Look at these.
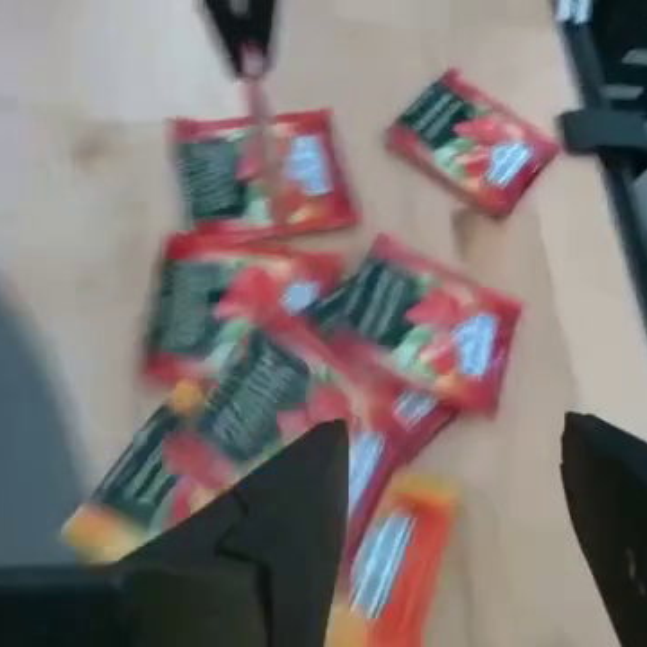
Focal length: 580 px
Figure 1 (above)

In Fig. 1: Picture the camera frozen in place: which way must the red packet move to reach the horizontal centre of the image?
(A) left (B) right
A
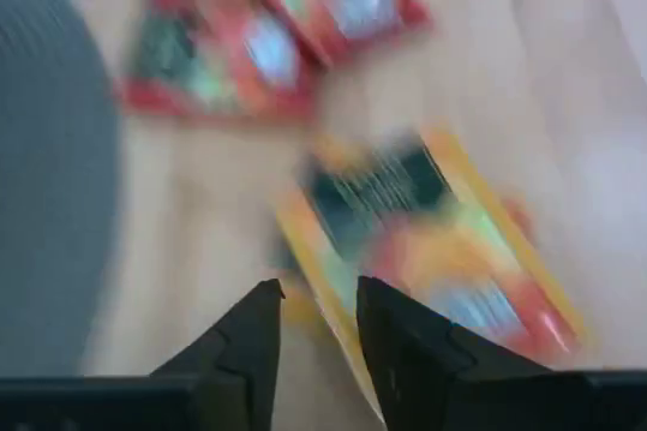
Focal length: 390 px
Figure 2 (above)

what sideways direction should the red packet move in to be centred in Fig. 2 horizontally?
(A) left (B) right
B
